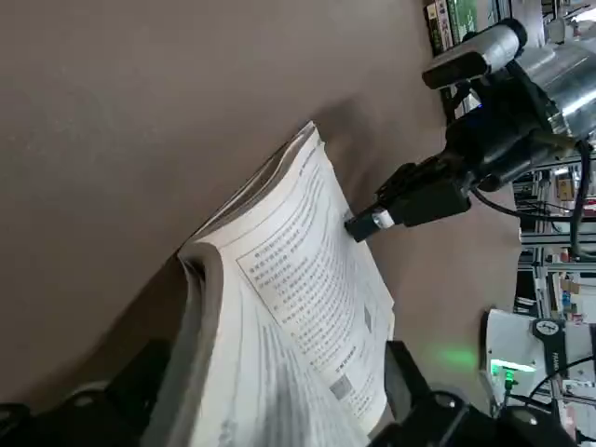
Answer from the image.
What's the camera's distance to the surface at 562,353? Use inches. Approximately 27 in.
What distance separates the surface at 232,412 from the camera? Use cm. Approximately 14 cm.
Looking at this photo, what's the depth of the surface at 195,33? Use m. Approximately 0.23 m.
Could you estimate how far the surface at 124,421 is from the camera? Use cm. Approximately 8 cm.
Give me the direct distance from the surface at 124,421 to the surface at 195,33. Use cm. Approximately 22 cm.
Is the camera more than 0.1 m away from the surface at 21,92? Yep.
